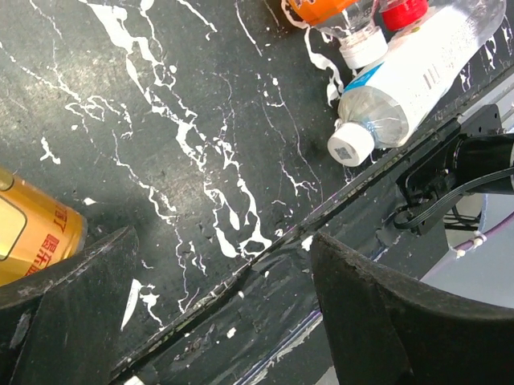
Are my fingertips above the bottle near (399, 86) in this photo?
No.
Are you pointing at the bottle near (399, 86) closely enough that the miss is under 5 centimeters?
No.
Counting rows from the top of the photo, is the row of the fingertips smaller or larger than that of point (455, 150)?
Larger.
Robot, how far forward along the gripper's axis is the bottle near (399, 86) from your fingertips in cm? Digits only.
13.7
